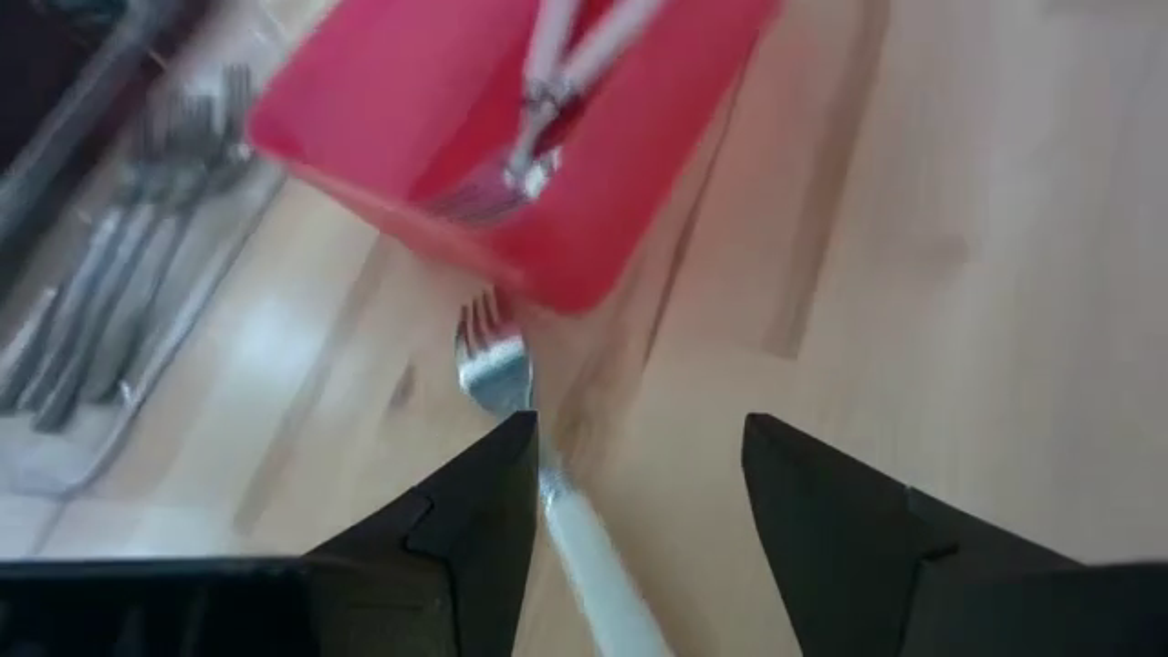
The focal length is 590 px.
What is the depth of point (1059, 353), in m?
0.151
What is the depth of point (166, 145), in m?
0.312
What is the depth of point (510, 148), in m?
0.234
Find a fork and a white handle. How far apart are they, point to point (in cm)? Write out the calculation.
Fork: at (497, 375), depth: about 19.1 cm
White handle: at (610, 584), depth: about 15.7 cm
Difference across the image: about 6.4 cm
Depth difference = 19.1 - 15.7 = 3.4 cm
Distance = sqrt(difference across the image^2 + depth difference^2) = sqrt(6.4^2 + 3.4^2) = 7.2 cm
